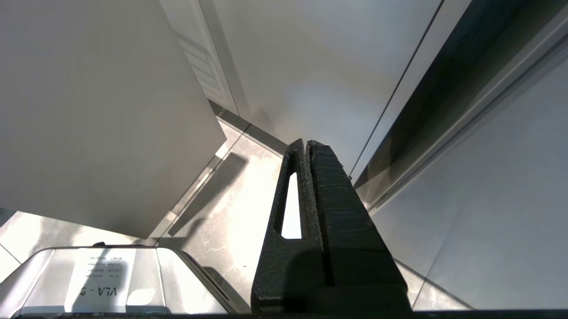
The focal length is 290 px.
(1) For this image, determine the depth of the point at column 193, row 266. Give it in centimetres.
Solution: 47.7cm
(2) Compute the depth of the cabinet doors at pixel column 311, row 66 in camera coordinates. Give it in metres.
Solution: 0.406m
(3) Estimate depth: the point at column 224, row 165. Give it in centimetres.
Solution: 77.2cm
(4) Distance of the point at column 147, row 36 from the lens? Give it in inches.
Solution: 14.0in
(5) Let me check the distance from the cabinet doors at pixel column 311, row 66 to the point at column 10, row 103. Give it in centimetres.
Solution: 34.0cm
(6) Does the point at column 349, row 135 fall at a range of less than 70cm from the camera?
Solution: Yep
